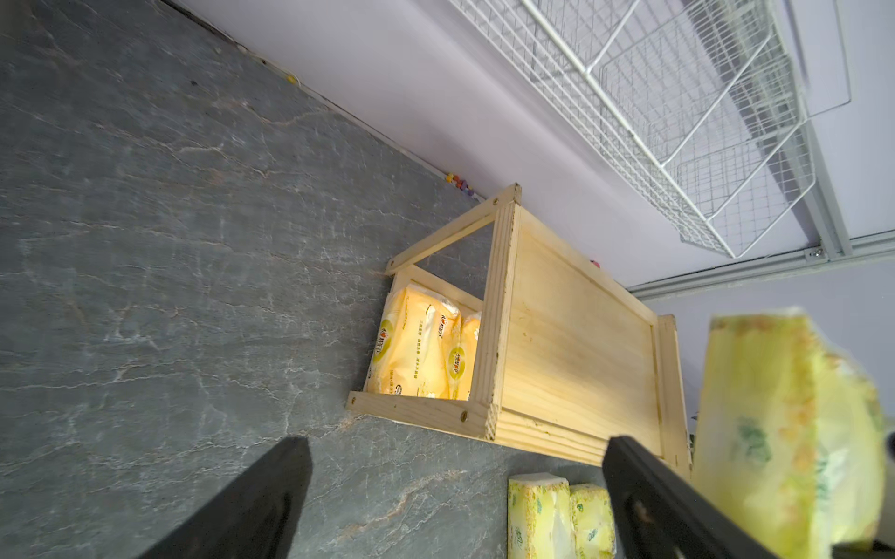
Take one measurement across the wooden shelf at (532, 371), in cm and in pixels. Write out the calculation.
True size ≈ 18.2 cm
Endpoints: (516, 447), (562, 240)
Size in pixels = sqrt((562 - 516)^2 + (447 - 240)^2) = 212 px
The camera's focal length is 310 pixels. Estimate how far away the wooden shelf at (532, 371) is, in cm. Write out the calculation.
Depth = focal length * true size / size in pixels = 310 * 18.2 / 212 = 26.6 cm
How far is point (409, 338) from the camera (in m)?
0.360
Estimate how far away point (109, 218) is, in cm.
27.3
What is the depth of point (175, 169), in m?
0.309
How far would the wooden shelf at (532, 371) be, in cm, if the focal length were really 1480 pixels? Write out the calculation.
Depth = focal length * true size / size in pixels = 1480 * 18.2 / 212 = 127.1 cm
